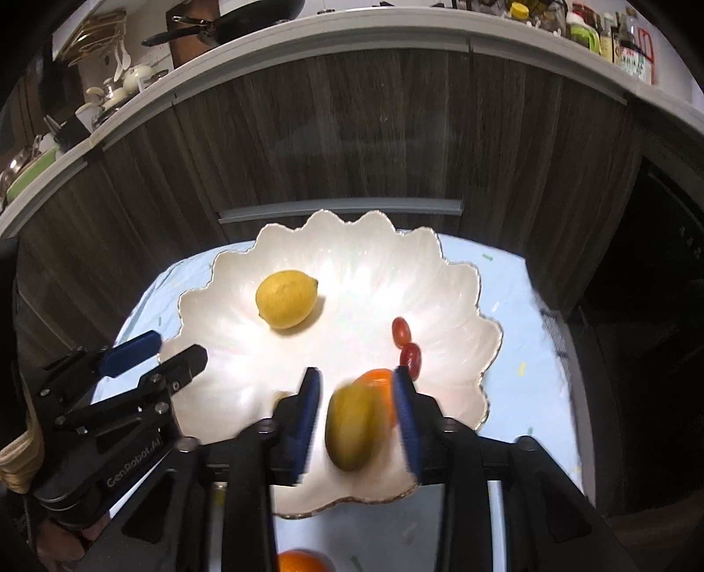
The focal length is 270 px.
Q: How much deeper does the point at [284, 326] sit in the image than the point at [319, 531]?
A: Around 4.0 inches deeper.
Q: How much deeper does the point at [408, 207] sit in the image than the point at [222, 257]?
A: Around 10.1 inches deeper.
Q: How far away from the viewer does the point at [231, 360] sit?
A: That's 9.8 inches.
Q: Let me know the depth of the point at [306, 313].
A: 10.1 inches from the camera.
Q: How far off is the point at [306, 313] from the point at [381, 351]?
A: 3.1 inches or so.
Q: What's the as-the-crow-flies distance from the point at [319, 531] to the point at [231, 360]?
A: I'd say 7.1 inches.
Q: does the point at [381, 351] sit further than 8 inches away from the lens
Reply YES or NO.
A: YES.
